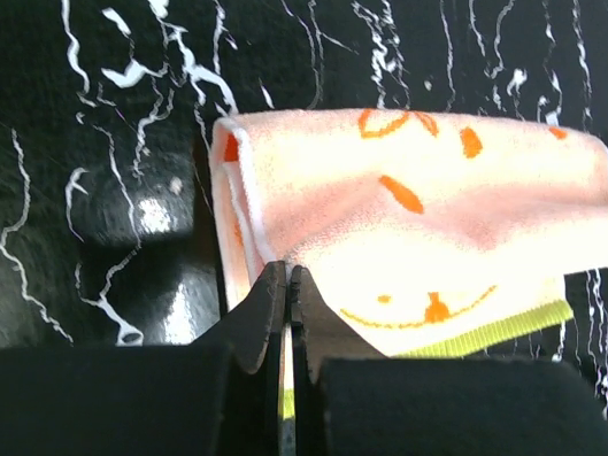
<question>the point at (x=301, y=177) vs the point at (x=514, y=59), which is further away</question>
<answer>the point at (x=514, y=59)</answer>
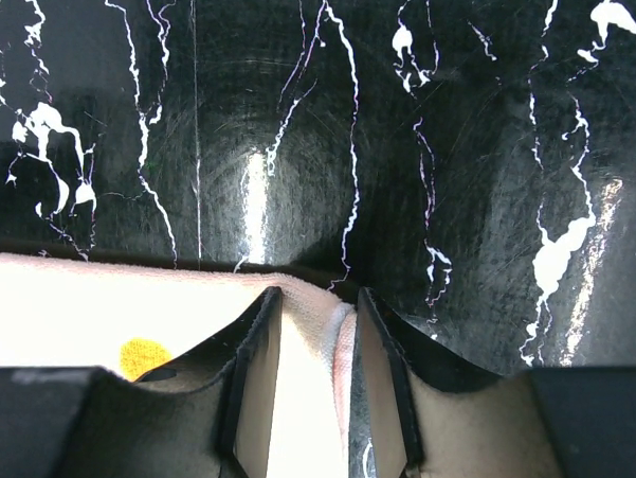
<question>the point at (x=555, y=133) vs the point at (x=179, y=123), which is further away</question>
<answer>the point at (x=179, y=123)</answer>
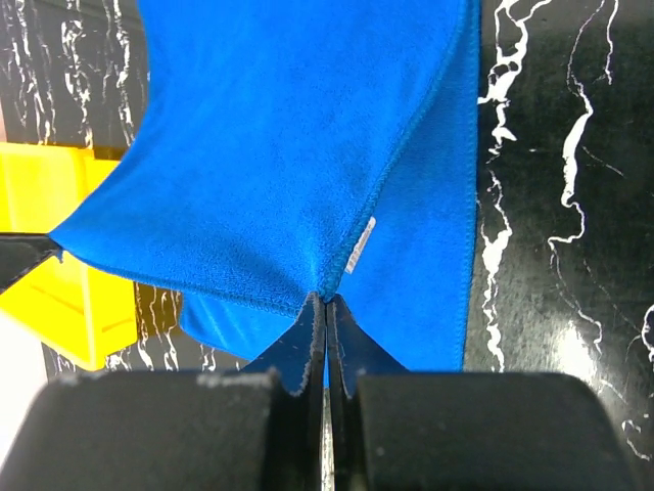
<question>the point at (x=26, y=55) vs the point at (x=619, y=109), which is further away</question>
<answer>the point at (x=26, y=55)</answer>
